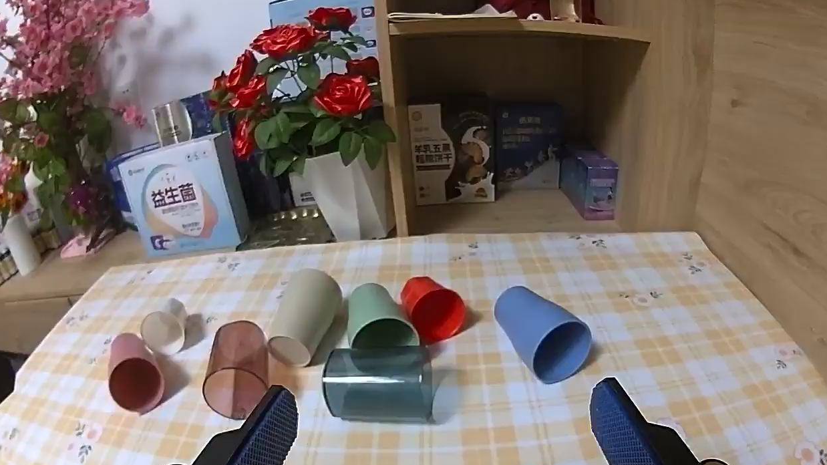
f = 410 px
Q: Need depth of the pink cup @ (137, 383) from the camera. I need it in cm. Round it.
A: 39
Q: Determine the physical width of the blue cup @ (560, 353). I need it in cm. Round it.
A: 6
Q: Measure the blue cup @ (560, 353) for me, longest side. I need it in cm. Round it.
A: 12
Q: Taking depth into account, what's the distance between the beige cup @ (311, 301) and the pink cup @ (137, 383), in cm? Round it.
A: 25
